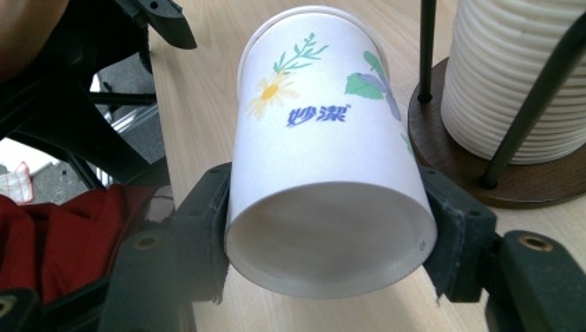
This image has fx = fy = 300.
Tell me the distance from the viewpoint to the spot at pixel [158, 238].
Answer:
6.0 cm.
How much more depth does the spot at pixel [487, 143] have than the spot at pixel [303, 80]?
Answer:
7.7 cm.
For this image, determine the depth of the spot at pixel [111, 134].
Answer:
46.7 cm.
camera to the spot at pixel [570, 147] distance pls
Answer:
14.3 cm.
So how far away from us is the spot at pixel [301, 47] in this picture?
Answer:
8.4 cm.
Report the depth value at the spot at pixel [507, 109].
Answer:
12.4 cm.
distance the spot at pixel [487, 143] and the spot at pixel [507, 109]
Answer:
3.0 cm.
